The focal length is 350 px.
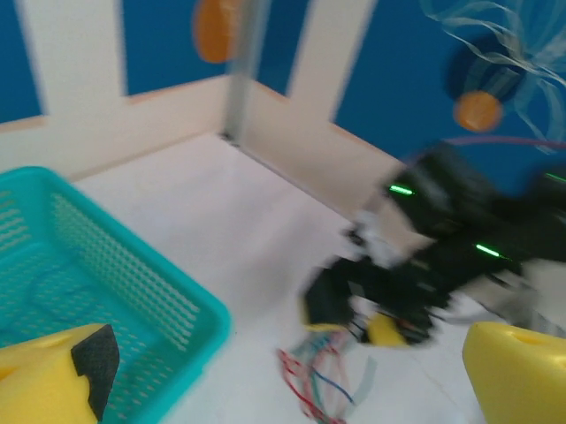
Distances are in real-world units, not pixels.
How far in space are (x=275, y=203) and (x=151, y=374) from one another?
367mm

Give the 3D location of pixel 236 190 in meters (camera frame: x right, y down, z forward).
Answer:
(-0.090, -0.040, 0.666)

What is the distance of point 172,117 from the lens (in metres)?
0.69

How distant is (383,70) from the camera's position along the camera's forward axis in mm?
593

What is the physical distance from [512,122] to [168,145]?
616 millimetres

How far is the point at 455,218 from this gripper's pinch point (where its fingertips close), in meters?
0.24

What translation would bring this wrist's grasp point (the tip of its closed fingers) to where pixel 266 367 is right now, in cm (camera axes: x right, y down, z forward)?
(-2.2, 15.7, 33.2)

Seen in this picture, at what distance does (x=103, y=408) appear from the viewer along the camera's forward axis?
3.55 inches

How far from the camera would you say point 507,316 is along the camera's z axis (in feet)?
2.08

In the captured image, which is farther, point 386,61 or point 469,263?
point 386,61

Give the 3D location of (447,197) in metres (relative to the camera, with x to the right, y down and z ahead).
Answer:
(0.134, -0.012, 0.284)

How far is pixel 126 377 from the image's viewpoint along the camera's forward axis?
1.235 ft

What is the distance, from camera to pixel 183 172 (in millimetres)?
668

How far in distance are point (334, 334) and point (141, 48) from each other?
0.53 m

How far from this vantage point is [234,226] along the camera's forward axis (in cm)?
59.3

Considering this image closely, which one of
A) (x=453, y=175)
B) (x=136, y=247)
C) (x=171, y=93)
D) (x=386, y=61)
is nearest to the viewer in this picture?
(x=453, y=175)

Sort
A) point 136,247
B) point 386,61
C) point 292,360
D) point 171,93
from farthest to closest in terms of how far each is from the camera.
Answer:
point 171,93 > point 386,61 > point 292,360 > point 136,247

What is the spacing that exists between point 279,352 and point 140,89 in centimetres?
48.2

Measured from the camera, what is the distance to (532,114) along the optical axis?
0.49 meters

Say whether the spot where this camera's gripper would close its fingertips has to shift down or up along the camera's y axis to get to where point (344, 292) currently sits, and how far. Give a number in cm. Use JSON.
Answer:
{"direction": "down", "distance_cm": 4.2}

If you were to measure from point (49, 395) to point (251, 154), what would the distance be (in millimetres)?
793

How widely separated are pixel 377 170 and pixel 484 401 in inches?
24.39

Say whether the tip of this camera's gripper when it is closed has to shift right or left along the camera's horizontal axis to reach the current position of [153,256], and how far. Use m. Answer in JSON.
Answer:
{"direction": "left", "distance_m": 0.144}

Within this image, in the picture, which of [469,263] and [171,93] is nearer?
[469,263]

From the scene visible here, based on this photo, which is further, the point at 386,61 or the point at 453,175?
the point at 386,61

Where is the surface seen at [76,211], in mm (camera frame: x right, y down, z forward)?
(-254, 0, 424)

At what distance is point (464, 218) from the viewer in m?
0.28
